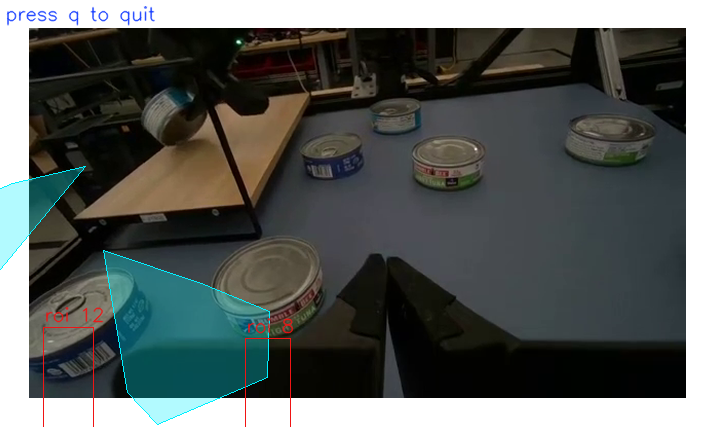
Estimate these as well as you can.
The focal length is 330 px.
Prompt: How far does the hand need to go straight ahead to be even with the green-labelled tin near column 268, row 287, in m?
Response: 0.12 meters from the fingertips.

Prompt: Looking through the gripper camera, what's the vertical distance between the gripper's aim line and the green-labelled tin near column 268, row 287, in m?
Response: Just 0.08 meters down.

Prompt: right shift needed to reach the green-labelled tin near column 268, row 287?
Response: no

